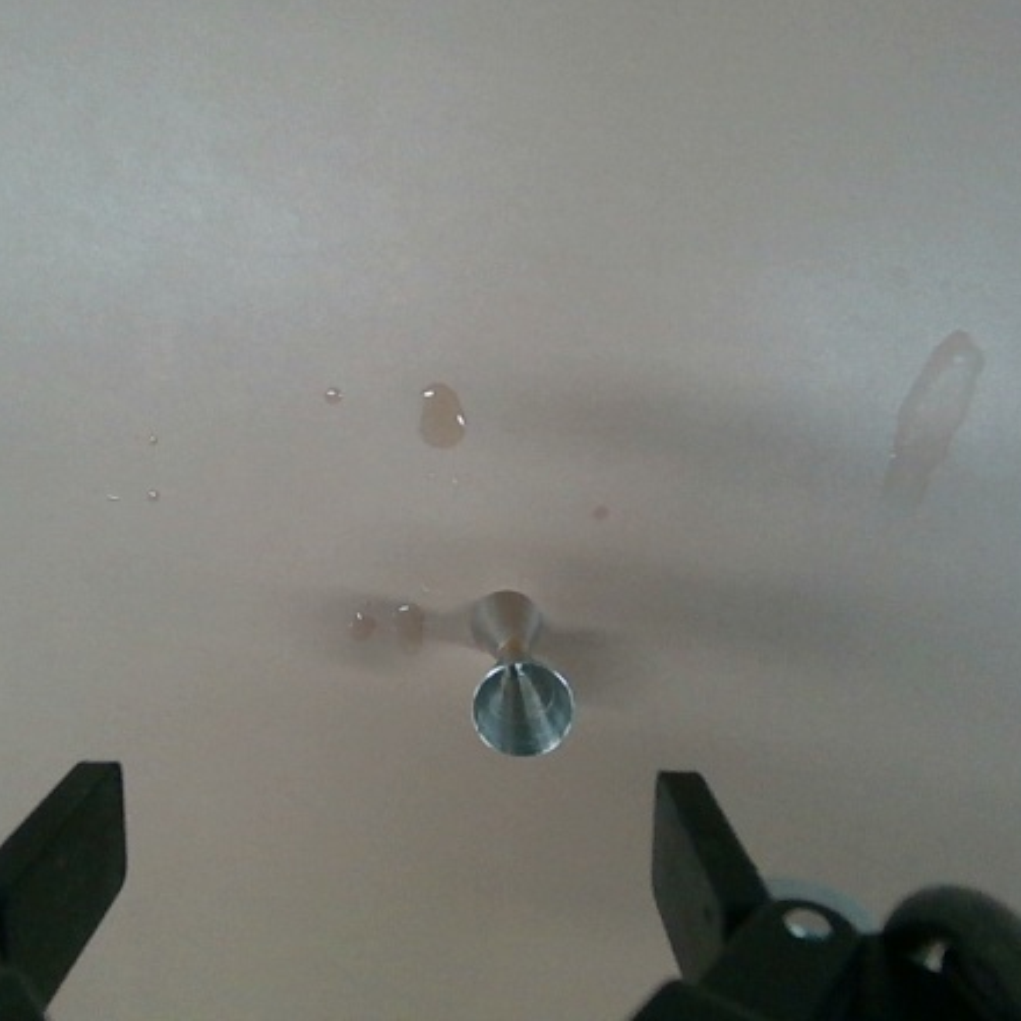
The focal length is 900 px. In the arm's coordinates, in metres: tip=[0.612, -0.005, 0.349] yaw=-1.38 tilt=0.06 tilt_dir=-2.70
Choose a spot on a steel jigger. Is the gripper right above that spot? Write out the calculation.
Steel jigger: at (518, 683)
Going straight down, the gripper lands at: (419, 494)
Offset right in the image ≈ 0.047 m
Offset up in the image ≈ -0.077 m
Image right, in the arm's axes = (cos(yaw), sin(yaw)) = (cos(-1.38), sin(-1.38)) = (0.190, -0.982)
Image up, in the arm's axes = (-sin(yaw), cos(yaw)) = (0.982, 0.190)
Move = offset right × image right + offset up × image up = 0.047 × (0.190, -0.982) + (-0.077) × (0.982, 0.190) = (-0.067, -0.061) m
New position = tip + move = (0.612, -0.005) + (-0.067, -0.061) = (0.545, -0.066) m
Length of the move = √((-0.067)² + (-0.061)²) = 0.091 m
Lined up (within 0.02 m)? 0.091 ≥ 0.02, so no
